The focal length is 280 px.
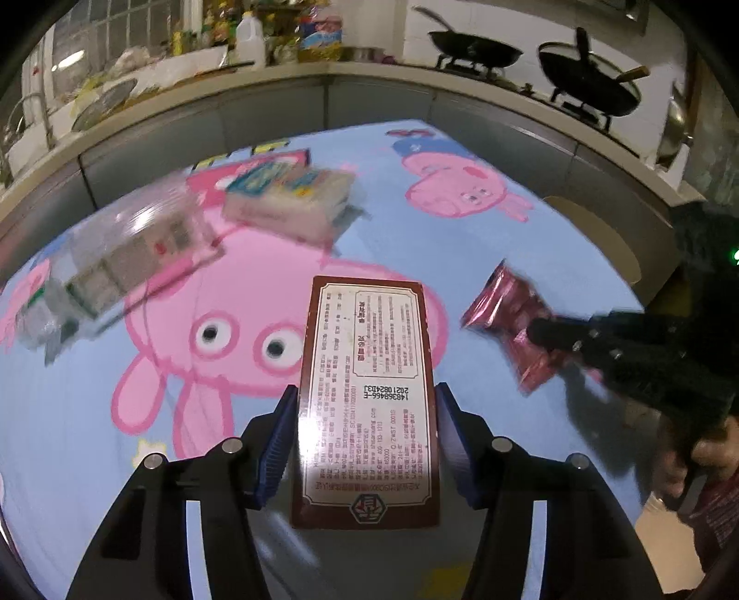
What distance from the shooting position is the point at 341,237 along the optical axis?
217 millimetres

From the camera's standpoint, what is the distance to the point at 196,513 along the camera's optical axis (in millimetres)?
101

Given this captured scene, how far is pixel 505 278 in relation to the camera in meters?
0.17

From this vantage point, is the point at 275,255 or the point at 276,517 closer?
the point at 276,517

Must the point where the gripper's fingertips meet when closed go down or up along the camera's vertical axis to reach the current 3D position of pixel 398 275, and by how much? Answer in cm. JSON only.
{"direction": "up", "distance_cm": 6.4}

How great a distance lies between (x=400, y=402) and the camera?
113 mm

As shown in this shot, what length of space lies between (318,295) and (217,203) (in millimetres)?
192

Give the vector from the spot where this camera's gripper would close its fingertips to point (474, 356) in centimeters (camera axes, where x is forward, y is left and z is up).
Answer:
(3.5, -6.8, 1.0)

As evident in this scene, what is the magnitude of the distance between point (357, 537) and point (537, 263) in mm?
254

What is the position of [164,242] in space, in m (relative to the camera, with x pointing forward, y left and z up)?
(0.157, 0.141, 0.052)

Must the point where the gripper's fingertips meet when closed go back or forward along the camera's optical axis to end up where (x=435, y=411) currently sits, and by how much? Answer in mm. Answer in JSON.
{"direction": "back", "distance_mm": 19}

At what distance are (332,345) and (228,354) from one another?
71 millimetres

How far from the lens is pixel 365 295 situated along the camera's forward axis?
5.64 inches

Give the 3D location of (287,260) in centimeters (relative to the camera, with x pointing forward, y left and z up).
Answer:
(19.8, 5.7, 4.1)

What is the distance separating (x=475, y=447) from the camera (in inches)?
3.01

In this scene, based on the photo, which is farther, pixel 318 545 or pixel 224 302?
pixel 224 302

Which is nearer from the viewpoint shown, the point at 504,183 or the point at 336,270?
the point at 336,270

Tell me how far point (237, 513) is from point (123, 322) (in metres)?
0.19

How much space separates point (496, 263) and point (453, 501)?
0.18 m

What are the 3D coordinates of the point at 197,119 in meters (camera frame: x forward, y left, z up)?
(0.482, 0.419, 0.491)

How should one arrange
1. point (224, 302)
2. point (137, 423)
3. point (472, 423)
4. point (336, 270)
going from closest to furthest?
1. point (472, 423)
2. point (137, 423)
3. point (224, 302)
4. point (336, 270)

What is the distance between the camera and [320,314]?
13.4cm

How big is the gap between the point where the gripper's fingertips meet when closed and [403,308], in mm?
45

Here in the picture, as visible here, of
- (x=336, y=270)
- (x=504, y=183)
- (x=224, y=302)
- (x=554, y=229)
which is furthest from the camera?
(x=504, y=183)

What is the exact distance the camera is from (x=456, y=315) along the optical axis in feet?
0.60

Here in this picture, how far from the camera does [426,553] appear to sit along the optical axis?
100 mm

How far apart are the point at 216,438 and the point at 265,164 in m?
0.23
